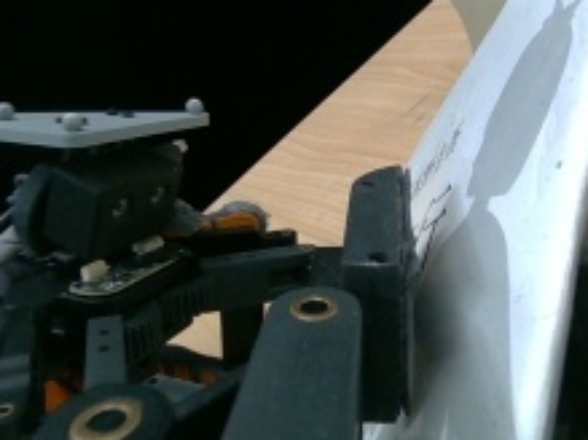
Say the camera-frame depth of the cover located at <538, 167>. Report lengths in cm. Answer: About 7.7 cm
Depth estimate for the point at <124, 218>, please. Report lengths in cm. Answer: About 21.6 cm
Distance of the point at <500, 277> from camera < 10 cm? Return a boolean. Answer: True
